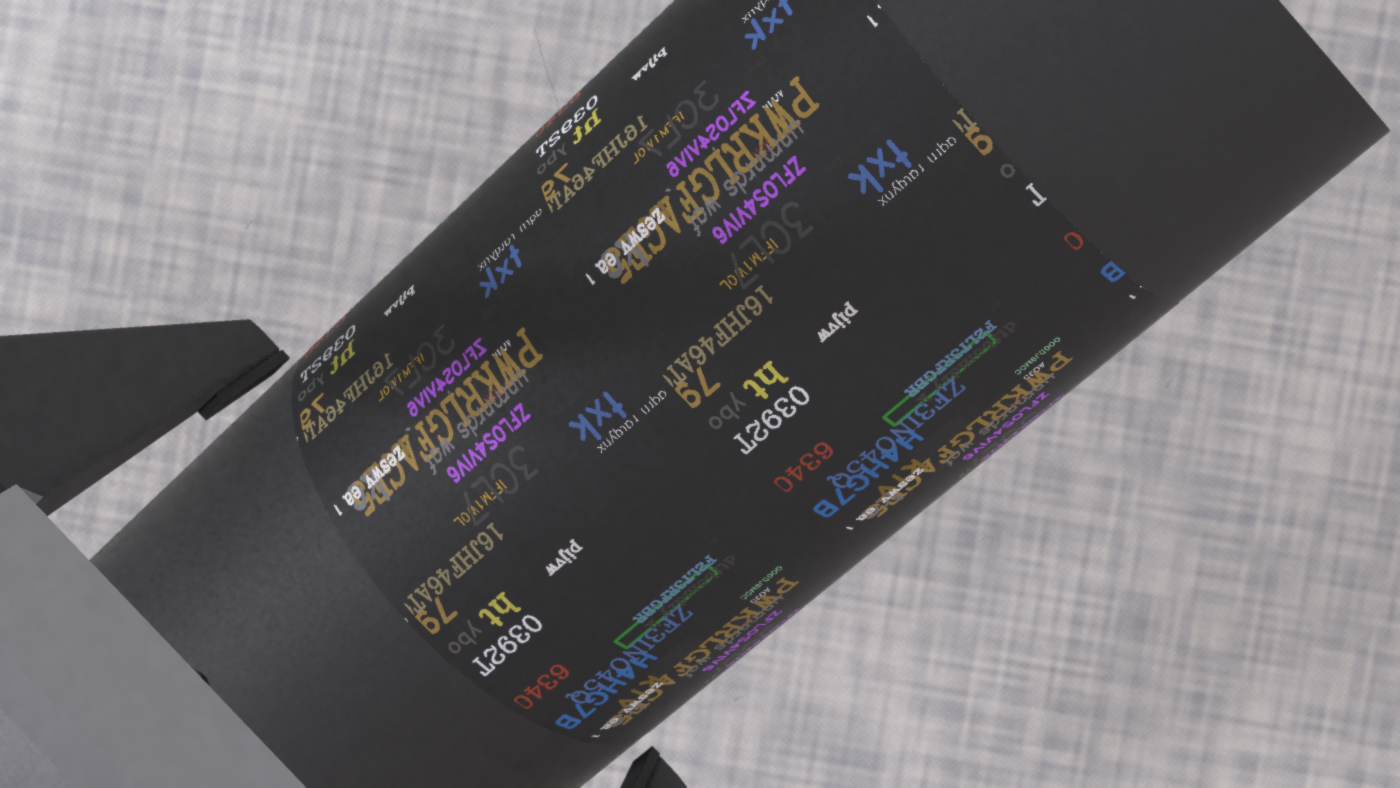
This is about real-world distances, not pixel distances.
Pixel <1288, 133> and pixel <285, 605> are 16.6 centimeters apart.
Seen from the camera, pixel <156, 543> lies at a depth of 34.9 centimeters.
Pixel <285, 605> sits 32.8 centimeters from the camera.
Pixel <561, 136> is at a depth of 32.4 centimeters.
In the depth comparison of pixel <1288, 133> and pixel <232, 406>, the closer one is pixel <1288, 133>.
